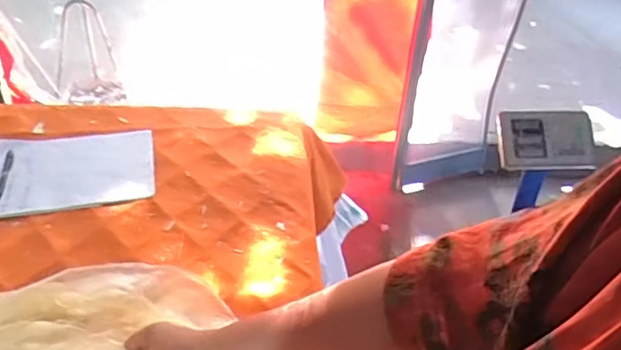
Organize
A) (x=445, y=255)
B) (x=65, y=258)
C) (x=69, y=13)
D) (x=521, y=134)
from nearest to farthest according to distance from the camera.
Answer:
(x=445, y=255), (x=65, y=258), (x=521, y=134), (x=69, y=13)

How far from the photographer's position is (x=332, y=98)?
2071mm

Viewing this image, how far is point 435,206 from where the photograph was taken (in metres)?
2.24

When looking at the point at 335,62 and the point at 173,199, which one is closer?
the point at 173,199

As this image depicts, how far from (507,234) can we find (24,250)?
70.1 centimetres

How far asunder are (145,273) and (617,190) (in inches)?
24.57

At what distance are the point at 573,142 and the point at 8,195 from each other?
4.198 feet

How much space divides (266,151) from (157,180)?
0.694 ft

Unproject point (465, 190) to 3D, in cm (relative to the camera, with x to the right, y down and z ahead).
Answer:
(64.4, 6.4, 231.2)

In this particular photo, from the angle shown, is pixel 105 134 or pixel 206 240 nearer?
pixel 206 240

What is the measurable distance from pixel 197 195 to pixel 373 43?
4.188 feet

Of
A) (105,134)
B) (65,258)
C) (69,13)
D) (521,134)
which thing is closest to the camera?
(65,258)

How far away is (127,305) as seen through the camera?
26.66 inches

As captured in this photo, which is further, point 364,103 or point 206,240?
point 364,103

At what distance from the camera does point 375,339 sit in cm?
45.0

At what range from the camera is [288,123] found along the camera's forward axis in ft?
3.70

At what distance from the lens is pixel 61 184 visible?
0.94 meters

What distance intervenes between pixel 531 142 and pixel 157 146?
906mm

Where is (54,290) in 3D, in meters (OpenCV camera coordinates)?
(-0.321, 0.145, 0.697)

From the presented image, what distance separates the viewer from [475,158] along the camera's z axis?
7.600 feet

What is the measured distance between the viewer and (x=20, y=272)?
77.8cm

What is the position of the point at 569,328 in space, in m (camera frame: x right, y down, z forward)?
(0.119, 0.070, 0.256)

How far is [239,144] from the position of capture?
3.487 feet
